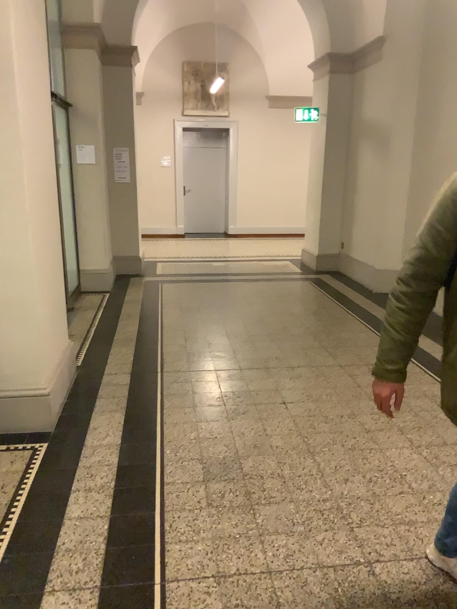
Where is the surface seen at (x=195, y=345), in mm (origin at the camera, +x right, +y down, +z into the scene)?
(-283, 413, 4418)

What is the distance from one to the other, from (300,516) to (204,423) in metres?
0.96

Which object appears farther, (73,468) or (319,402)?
(319,402)

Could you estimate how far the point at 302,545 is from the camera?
82.0 inches

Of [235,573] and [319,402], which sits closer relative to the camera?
[235,573]

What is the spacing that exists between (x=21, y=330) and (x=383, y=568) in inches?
86.1

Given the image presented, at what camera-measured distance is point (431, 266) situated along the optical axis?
58.4 inches

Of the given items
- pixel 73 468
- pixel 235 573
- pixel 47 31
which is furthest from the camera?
pixel 47 31

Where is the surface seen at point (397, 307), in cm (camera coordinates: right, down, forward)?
(53, 3, 156)

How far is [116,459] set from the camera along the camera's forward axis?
106 inches

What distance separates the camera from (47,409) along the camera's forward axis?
2.99 metres

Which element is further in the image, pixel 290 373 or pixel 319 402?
pixel 290 373

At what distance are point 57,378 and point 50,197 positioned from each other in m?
1.11

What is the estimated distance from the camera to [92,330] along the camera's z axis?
4641 mm

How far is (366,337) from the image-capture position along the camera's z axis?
4.76 meters

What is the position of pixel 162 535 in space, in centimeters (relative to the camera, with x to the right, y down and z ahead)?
(-28, 100, 213)

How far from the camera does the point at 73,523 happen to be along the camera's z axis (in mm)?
2189

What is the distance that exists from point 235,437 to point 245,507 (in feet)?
2.04

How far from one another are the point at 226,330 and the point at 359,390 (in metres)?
1.59

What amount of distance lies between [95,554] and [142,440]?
88 cm

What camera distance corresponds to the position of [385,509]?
2312mm

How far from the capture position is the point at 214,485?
2.47m

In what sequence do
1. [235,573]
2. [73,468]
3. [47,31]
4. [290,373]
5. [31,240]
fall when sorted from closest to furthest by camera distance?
[235,573], [73,468], [31,240], [47,31], [290,373]
